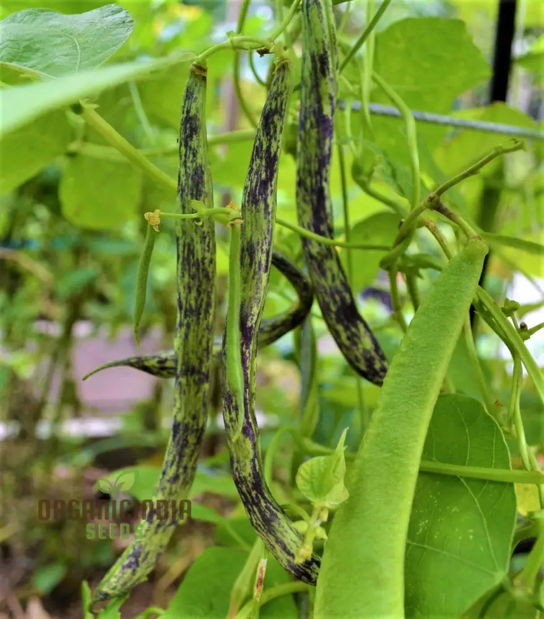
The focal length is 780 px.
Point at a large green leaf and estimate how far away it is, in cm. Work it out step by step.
Pixel: (429, 62)
Endpoints: (375, 49), (488, 74)
Span in the image = √((488 − 375)² + (74 − 49)²) = 116 px
Physical span ≈ 4.7 cm
Depth = focal length × physical span / span in the image = 780 × 4.7 / 116 = 31.6 cm
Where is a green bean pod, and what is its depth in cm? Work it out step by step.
Pixel: (184, 346)
Endpoints: (135, 584), (202, 68)
Span in the image = √((202 − 135)² + (584 − 68)²) = 520 px
Physical span ≈ 15.4 cm
Depth = focal length × physical span / span in the image = 780 × 15.4 / 520 = 23.1 cm
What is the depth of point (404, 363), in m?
0.206
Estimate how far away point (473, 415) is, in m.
0.221
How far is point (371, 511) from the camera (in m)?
0.200
